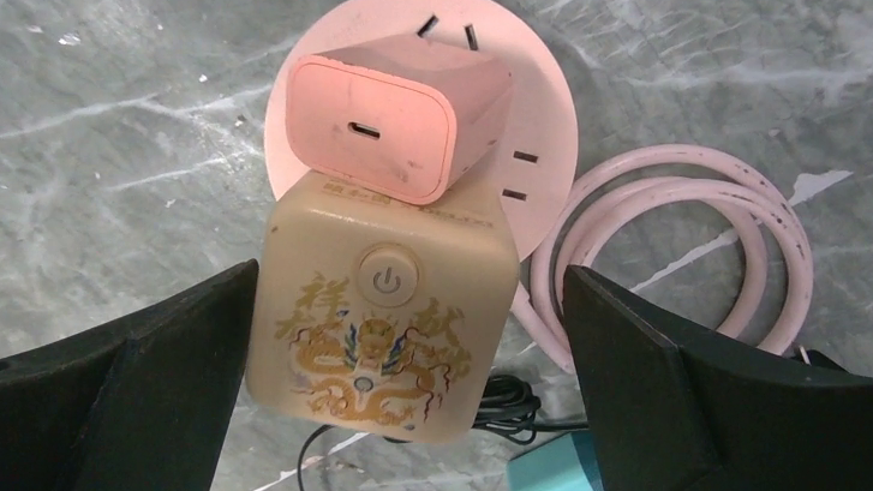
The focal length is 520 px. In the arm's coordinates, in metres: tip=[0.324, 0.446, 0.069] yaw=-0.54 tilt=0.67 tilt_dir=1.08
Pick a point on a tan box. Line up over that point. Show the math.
Tan box: pixel (382, 339)
Where the gripper would land: (412, 275)
Offset right in the image ≈ -0.004 m
Offset up in the image ≈ -0.003 m
Image right, in the arm's axes = (cos(yaw), sin(yaw)) = (cos(-0.54), sin(-0.54)) = (0.858, -0.514)
Image up, in the arm's axes = (-sin(yaw), cos(yaw)) = (0.514, 0.858)
Move = offset right × image right + offset up × image up = -0.004 × (0.858, -0.514) + (-0.003) × (0.514, 0.858) = (-0.005, -0.001) m
Goal = tip + move = (0.324, 0.446) + (-0.005, -0.001) = (0.319, 0.445) m
Distance to move = √((-0.005)² + (-0.001)²) = 0.005 m
Already lined up (within 0.02 m)? 0.005 < 0.02, so yes
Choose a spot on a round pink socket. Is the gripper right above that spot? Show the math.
Round pink socket: pixel (540, 105)
Where the gripper would land: (412, 275)
Offset right in the image ≈ 0.039 m
Offset up in the image ≈ 0.048 m
Image right, in the arm's axes = (cos(yaw), sin(yaw)) = (cos(-0.54), sin(-0.54)) = (0.858, -0.514)
Image up, in the arm's axes = (-sin(yaw), cos(yaw)) = (0.514, 0.858)
Move = offset right × image right + offset up × image up = 0.039 × (0.858, -0.514) + 0.048 × (0.514, 0.858) = (0.058, 0.021) m
Goal = tip + move = (0.324, 0.446) + (0.058, 0.021) = (0.382, 0.467) m
Distance to move = √(0.058² + 0.021²) = 0.062 m
Lined up (within 0.02 m)? 0.062 ≥ 0.02, so no
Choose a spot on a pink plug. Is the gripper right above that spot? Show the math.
Pink plug: pixel (394, 129)
Where the gripper would land: (412, 275)
Offset right in the image ≈ 0.000 m
Offset up in the image ≈ 0.043 m
Image right, in the arm's axes = (cos(yaw), sin(yaw)) = (cos(-0.54), sin(-0.54)) = (0.858, -0.514)
Image up, in the arm's axes = (-sin(yaw), cos(yaw)) = (0.514, 0.858)
Move = offset right × image right + offset up × image up = 0.000 × (0.858, -0.514) + 0.043 × (0.514, 0.858) = (0.022, 0.037) m
Goal = tip + move = (0.324, 0.446) + (0.022, 0.037) = (0.346, 0.483) m
Distance to move = √(0.022² + 0.037²) = 0.043 m
Lined up (within 0.02 m)? 0.043 ≥ 0.02, so no
